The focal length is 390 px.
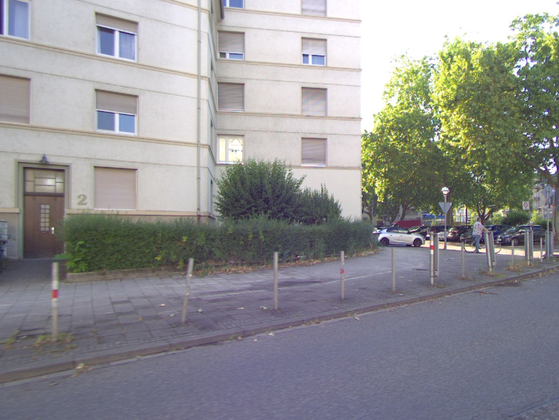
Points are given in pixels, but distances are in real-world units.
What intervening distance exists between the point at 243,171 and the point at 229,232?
138 inches

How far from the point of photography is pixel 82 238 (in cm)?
957

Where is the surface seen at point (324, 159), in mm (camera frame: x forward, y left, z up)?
(24232, -2859, 3021)

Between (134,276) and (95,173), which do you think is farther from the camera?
(95,173)

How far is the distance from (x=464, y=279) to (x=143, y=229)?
8117mm

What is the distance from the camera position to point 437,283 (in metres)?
8.61

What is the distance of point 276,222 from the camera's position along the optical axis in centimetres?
1310

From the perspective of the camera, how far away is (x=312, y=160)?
24316 mm

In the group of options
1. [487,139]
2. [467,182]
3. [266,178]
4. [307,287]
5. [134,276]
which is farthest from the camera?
[467,182]

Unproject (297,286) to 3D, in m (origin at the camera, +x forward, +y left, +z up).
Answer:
(8.47, -0.40, -1.60)

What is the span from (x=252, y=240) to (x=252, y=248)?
24 cm

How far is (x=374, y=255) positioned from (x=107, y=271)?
31.5 ft

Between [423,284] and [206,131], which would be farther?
[206,131]

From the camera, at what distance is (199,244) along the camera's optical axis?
1121 cm

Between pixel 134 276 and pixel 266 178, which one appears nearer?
pixel 134 276

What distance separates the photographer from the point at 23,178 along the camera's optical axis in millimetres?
15587

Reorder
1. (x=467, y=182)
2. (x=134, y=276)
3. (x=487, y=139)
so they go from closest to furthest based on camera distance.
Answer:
(x=134, y=276), (x=487, y=139), (x=467, y=182)

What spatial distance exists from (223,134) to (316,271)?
1488 cm

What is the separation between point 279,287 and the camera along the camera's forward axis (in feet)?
27.4

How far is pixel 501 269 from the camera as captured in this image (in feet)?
35.2

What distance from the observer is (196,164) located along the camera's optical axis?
18.0 m

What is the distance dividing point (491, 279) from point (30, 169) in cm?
1640

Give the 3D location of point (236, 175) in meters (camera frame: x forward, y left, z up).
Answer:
(14.95, 1.61, 1.23)
